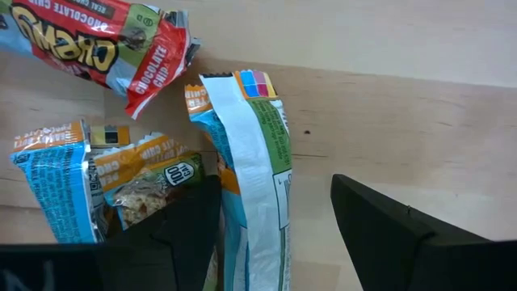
Please estimate the fingertips' distance from the red-ended bar located at (106, 40).
[A] 12.1 cm
[B] 8.1 cm
[C] 5.5 cm
-> B
Depth reading at the blue-and-white wrapped bar located at (254, 186)?
[A] 34.9 cm
[B] 17.3 cm
[C] 8.5 cm
-> C
what sideways move puts the gripper in line with the blue wrapper located at (60, 182)?
[A] right: 8.3 cm
[B] left: 8.3 cm
-> B
How should I move — left/right, up/down — so the gripper aims at the blue-and-white wrapped bar located at (254, 186), in cm?
-> Left: 1.1 cm, up: 1.3 cm.
